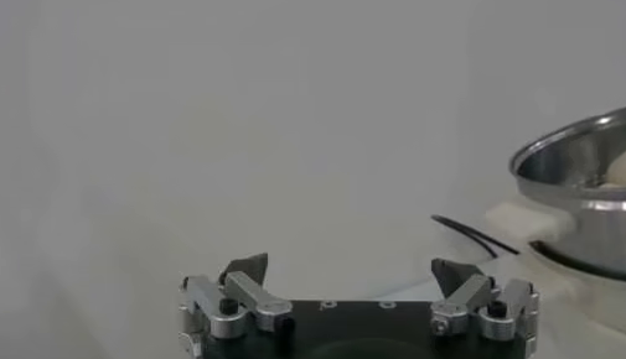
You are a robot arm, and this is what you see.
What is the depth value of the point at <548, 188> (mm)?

333 millimeters

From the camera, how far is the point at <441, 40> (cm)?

61.7 centimeters

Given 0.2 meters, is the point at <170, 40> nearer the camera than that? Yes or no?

No

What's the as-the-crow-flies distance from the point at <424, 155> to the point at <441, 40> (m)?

0.179 meters

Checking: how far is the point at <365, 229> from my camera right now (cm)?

66.0 centimeters

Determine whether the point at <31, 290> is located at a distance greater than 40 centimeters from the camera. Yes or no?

Yes

